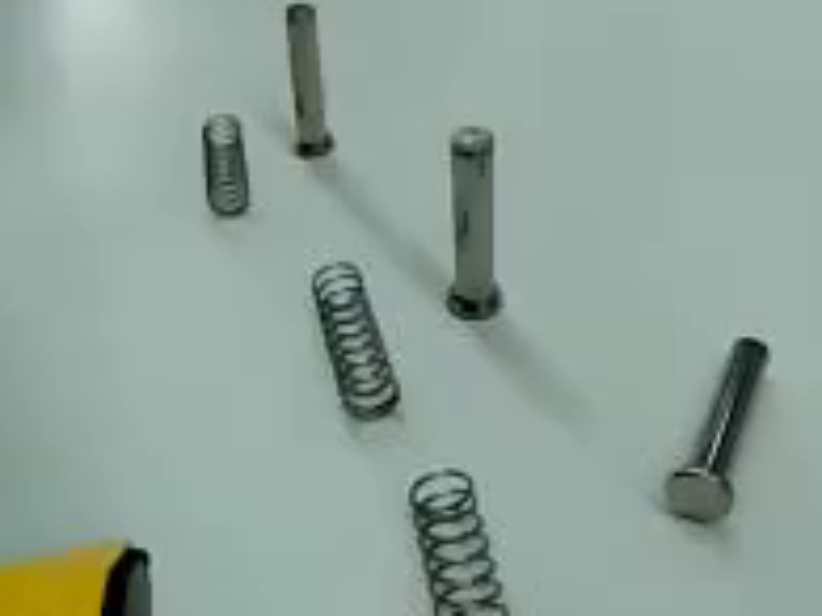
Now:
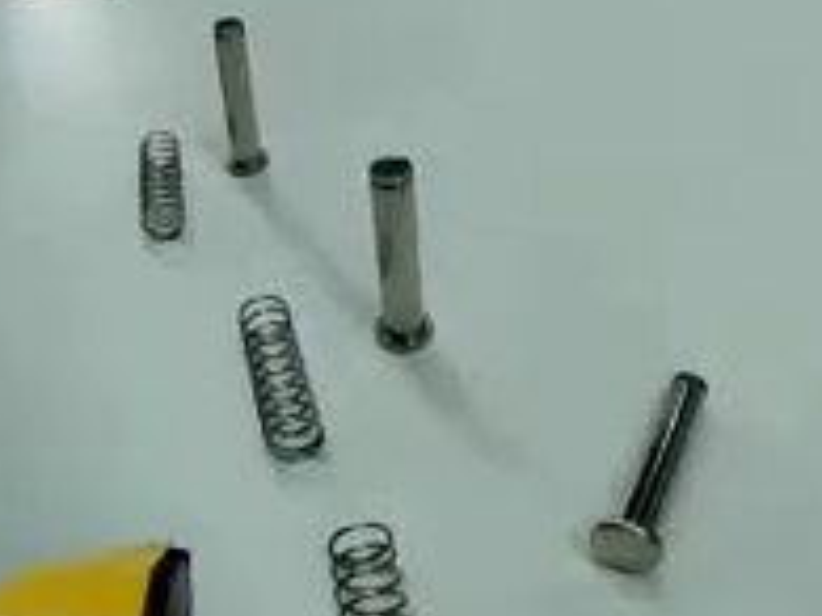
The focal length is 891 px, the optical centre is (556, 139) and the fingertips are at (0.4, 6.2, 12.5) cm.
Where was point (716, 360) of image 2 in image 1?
[771, 330]
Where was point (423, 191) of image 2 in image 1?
[498, 165]
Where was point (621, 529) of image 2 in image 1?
[696, 477]
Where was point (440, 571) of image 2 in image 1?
[514, 522]
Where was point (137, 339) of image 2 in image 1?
[203, 310]
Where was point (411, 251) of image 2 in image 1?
[486, 221]
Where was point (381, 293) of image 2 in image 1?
[455, 262]
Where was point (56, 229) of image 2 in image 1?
[120, 208]
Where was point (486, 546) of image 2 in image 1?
[560, 498]
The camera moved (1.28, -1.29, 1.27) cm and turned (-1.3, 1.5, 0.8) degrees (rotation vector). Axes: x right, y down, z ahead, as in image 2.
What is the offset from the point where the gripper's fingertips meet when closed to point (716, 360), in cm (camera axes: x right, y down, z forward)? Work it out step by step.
Same point in image 1: (771, 330)
Lens distortion: small
Without the rotation = (771, 330) rotated by (1.3, -1.5, -0.8) degrees = (748, 305)
Parallax in y = 305 - 360 = -55 px
Pixels from centre = 305 - 139 = 166 px
Depth = (focal length * move down - pixels from centre * move ahead) / parallax = (891 * (-1.29) - 166 * 1.27) / (-55) = (-1149.39 - 210.82) / (-55) = -1360.21 / (-55) = 24.7 cm
Right of the camera ~ 4.6 cm
Down from the camera ~ 6.3 cm
From the fingertips = (right, down, depth) - fingertips = (4.6, 6.3, 24.7) - (0.4, 6.2, 12.5) = (4.2, 0.1, 12.2) cm
Between the fingers? no
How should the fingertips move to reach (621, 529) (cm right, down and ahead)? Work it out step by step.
Same point in image 1: (696, 477)
Lens distortion: too large to triangulate
Depth ~ 18.2 cm
Right of the camera ~ 1.4 cm
Down from the camera ~ 8.6 cm
From the fingertips = (right, down, depth) - fingertips = (1.4, 8.6, 18.2) - (0.4, 6.2, 12.5) = (1.0, 2.4, 5.7) cm
Between the fingers? no
